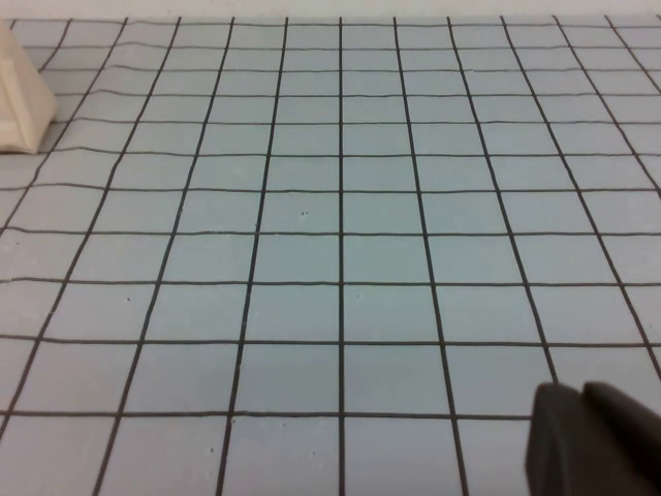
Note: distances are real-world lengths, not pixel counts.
The straight-line distance between the spot at pixel column 571, row 223 and the spot at pixel column 539, row 206 is 2.3 cm.
With the spot at pixel column 539, row 206 set to zero depth, the spot at pixel column 359, row 131 sits at 6.0 cm.
The spot at pixel column 359, row 131 and the spot at pixel column 289, row 392 sit about 22.9 cm from each other.
The nearer to the camera, of the spot at pixel column 271, row 420 and the spot at pixel column 366, row 53, is the spot at pixel column 271, row 420.
The spot at pixel column 61, row 388 is at a depth of 29.6 cm.
The Euclidean distance from the spot at pixel column 271, row 420 to the spot at pixel column 366, row 53 measures 36.8 cm.
